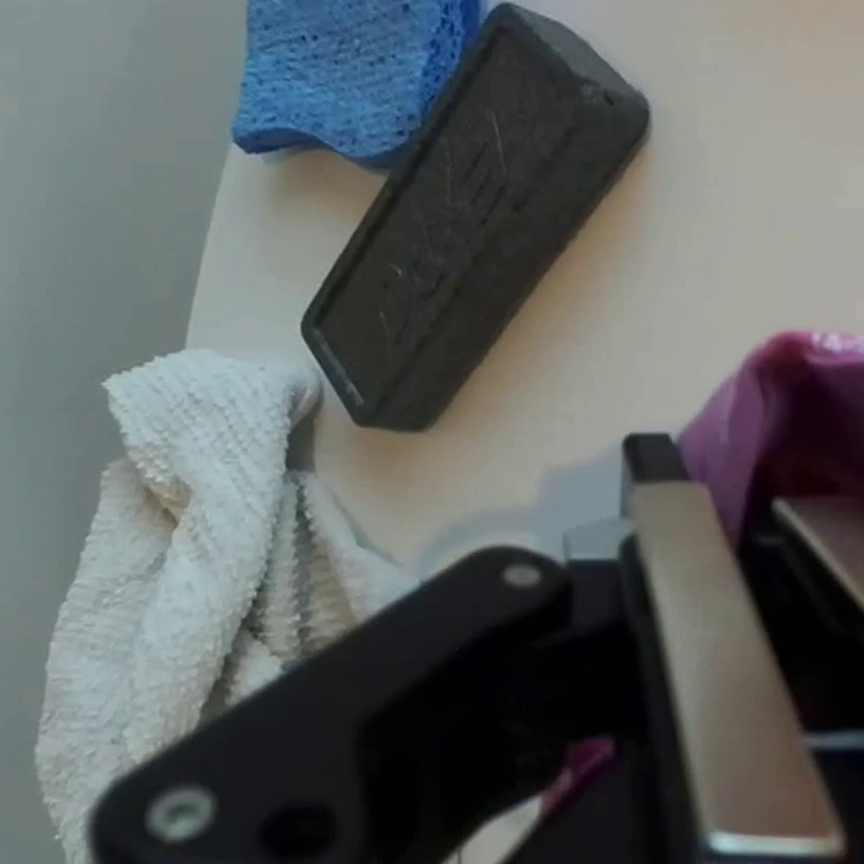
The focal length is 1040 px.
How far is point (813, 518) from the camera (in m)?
0.134
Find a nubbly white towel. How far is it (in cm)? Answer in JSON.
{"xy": [168, 583], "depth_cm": 32.2}
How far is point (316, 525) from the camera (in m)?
0.352
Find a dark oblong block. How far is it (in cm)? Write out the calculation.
Position in the image: (473, 228)
Endpoints: (346, 408), (589, 44)
Span in the image = √((589 - 346)² + (408 - 44)²) = 438 px
Physical span ≈ 12.9 cm
Distance from the camera = focal length × physical span / span in the image = 1040 × 12.9 / 438 = 30.6 cm
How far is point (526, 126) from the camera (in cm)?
27.7
